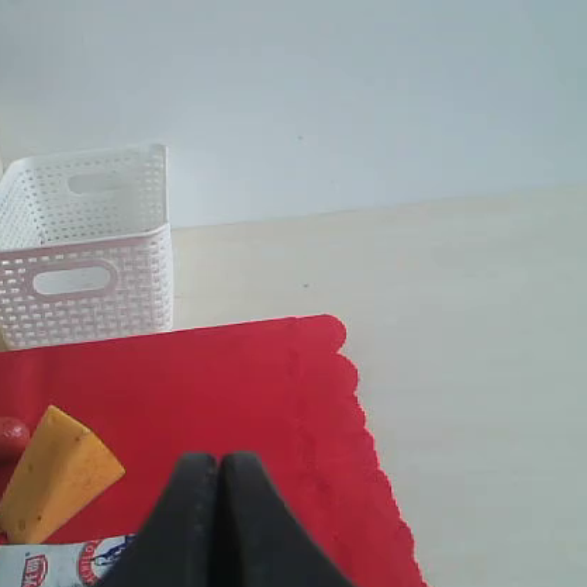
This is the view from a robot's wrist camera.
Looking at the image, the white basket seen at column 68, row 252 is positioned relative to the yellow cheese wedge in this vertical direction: up.
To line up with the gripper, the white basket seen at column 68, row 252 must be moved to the right in this image.
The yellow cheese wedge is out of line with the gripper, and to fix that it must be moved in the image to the right.
